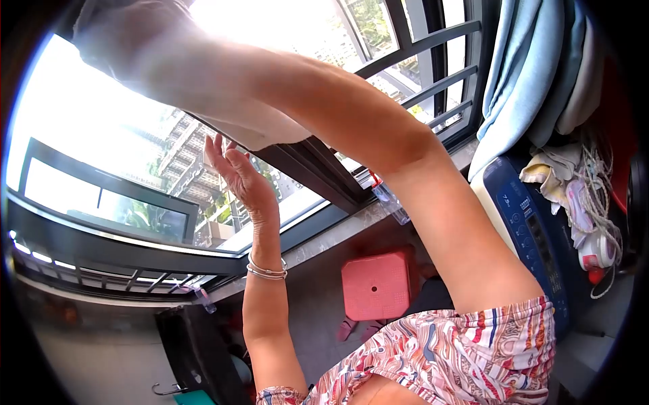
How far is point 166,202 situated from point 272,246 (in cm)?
100.7

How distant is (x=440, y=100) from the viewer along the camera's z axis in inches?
21.08

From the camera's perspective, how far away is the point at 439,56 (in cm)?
36.2

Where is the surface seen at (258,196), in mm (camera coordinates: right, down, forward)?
(-88, -7, 262)

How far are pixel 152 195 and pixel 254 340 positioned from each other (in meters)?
1.088

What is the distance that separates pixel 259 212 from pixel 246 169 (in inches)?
2.37

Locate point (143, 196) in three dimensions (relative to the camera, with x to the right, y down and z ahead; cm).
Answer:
(-104.7, -3.1, 85.5)

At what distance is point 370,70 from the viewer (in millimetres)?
283

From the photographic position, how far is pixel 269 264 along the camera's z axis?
27.9 cm

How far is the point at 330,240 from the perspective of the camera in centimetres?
73.4

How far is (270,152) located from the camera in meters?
0.319

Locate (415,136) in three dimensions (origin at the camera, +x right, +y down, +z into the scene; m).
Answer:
(0.071, -0.053, 0.149)

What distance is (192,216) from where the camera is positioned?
3.299 feet

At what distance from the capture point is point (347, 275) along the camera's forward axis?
2.752ft

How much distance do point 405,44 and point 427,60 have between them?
0.207 m

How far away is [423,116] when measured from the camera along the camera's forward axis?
2.096 feet
